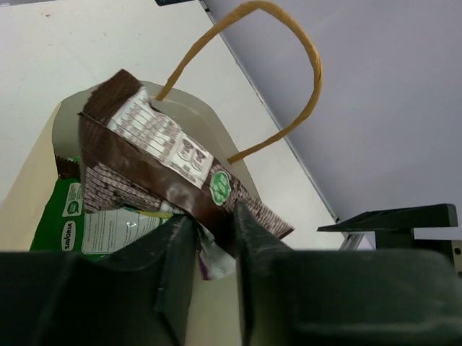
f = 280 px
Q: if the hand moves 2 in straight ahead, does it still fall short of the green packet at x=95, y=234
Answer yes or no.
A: No
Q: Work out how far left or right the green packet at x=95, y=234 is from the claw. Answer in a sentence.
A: Compared with the fingertips, the green packet at x=95, y=234 sits off to the side by 3.6 in to the left.
